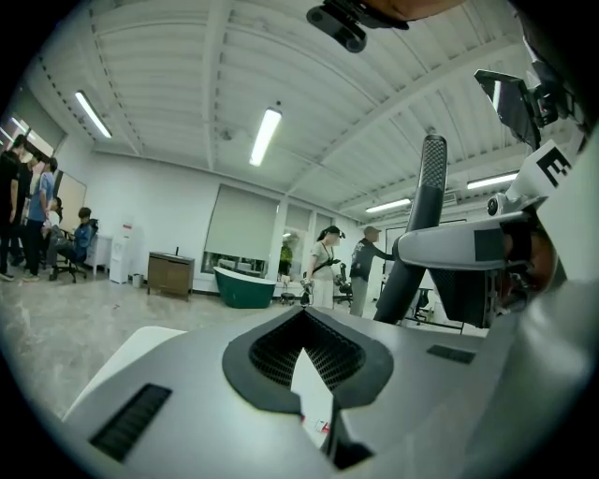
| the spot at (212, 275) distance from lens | 8.7 ft |
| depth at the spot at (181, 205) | 8.1 ft |
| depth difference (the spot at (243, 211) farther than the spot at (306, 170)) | 1.6 ft |
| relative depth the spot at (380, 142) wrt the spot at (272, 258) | -5.5 ft |
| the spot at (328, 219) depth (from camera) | 14.3 ft |
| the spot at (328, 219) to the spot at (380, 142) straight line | 9.1 ft |
